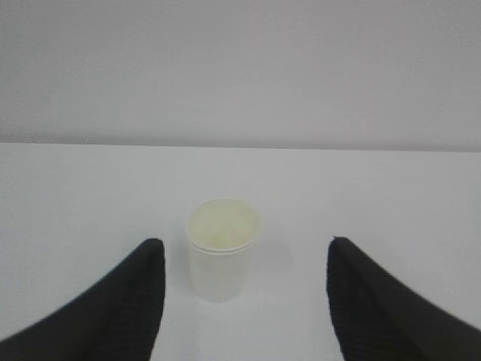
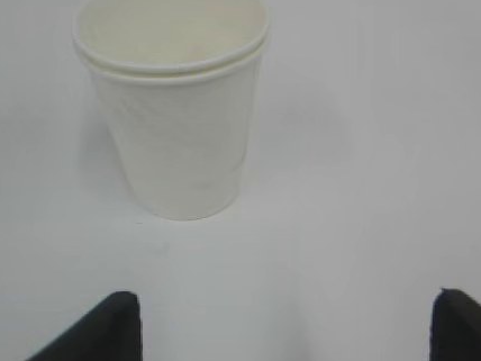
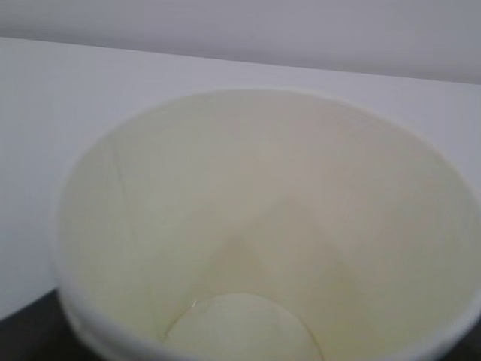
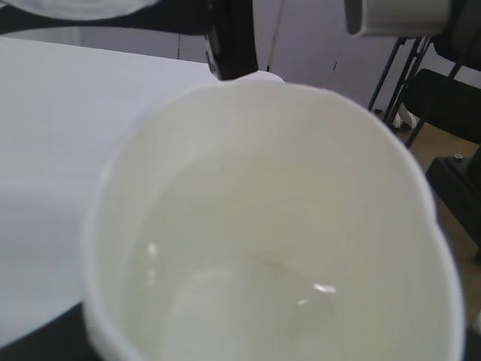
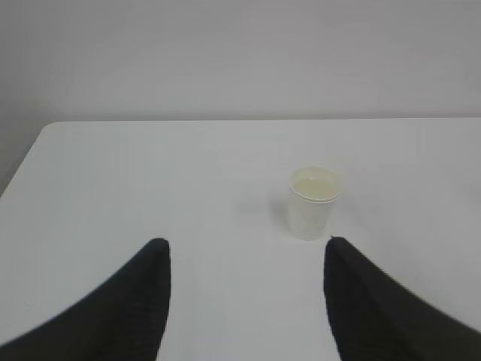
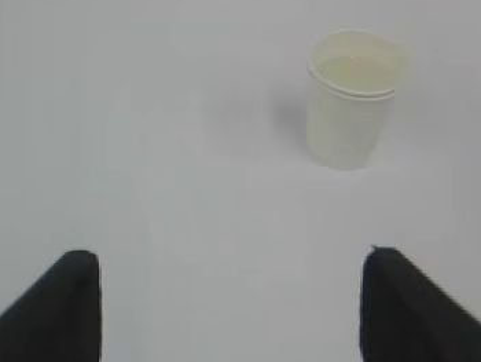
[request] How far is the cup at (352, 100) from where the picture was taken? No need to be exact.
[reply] 450 mm
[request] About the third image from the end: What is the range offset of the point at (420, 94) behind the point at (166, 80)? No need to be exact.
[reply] 1035 mm
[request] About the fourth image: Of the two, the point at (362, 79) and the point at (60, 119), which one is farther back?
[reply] The point at (362, 79)
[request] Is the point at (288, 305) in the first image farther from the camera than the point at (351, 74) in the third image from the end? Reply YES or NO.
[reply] NO
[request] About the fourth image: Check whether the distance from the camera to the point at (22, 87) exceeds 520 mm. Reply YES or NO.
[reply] NO
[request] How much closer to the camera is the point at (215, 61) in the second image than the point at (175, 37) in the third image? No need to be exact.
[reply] 129 mm
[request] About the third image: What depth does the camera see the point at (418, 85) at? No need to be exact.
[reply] 305 mm
